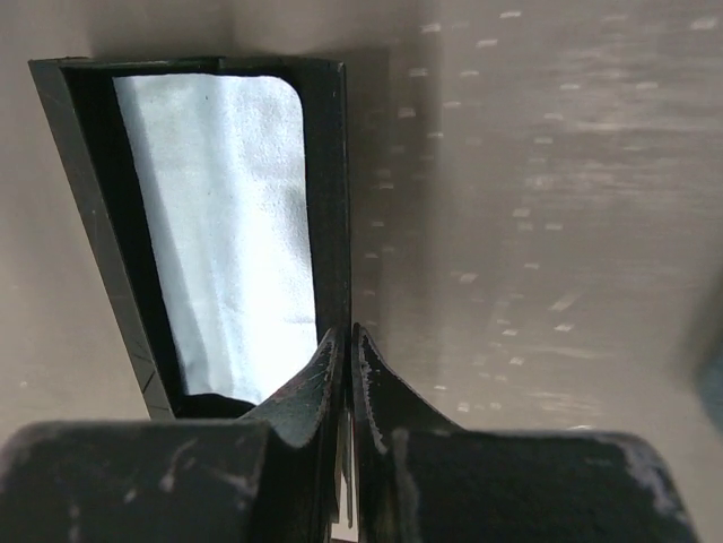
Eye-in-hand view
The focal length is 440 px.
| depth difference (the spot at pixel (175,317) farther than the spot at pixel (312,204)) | 0.042 meters. |
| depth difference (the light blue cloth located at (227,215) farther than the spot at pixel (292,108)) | 0.024 meters. |
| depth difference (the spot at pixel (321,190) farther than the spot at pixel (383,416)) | 0.063 meters. |
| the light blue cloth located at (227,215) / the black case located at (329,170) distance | 0.044 meters. |
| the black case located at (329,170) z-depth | 0.137 meters. |
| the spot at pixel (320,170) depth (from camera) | 0.138 meters. |
